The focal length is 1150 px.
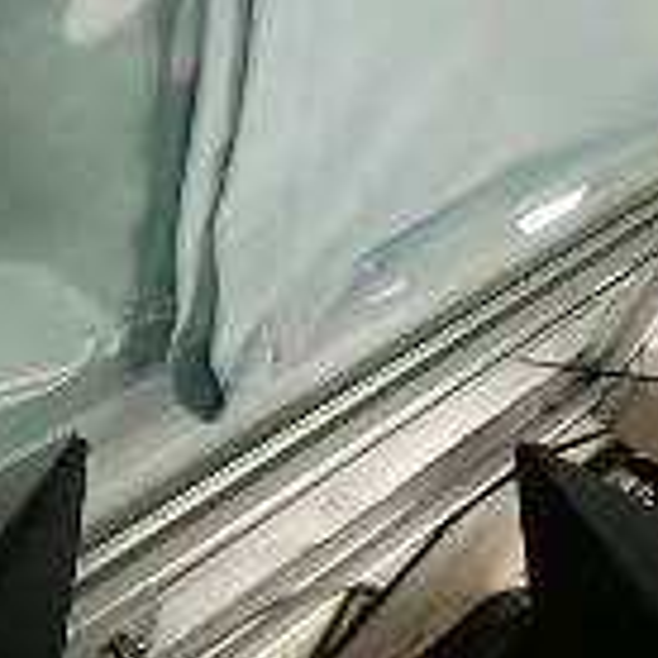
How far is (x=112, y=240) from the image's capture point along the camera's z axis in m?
0.196

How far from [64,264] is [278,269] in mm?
63

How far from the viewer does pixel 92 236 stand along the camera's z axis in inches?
7.54

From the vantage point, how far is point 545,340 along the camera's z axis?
0.439 meters

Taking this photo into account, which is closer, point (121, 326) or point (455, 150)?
point (121, 326)

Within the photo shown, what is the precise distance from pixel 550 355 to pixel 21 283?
1.029ft

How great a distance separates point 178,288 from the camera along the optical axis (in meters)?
0.222

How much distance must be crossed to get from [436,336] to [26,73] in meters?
0.210

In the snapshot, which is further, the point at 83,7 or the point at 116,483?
the point at 116,483

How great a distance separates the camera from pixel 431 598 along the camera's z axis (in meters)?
0.648

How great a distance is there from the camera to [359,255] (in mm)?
270

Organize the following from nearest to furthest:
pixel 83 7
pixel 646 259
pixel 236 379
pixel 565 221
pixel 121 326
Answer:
1. pixel 83 7
2. pixel 121 326
3. pixel 236 379
4. pixel 565 221
5. pixel 646 259

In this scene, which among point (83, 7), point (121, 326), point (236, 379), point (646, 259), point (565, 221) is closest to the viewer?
point (83, 7)

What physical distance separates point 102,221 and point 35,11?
49mm

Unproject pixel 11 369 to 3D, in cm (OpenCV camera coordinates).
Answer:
(-5.6, 0.7, 20.2)

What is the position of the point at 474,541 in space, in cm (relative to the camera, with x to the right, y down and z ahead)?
(7.8, 11.4, 61.7)

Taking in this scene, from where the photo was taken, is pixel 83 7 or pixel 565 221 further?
pixel 565 221

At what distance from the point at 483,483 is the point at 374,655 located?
162 millimetres

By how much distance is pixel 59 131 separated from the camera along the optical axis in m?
0.168

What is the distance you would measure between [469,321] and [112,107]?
0.675ft

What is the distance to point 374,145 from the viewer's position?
237 mm

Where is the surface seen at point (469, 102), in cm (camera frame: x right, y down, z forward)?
(3.1, -5.1, 25.5)

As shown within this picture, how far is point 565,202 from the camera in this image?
13.72 inches
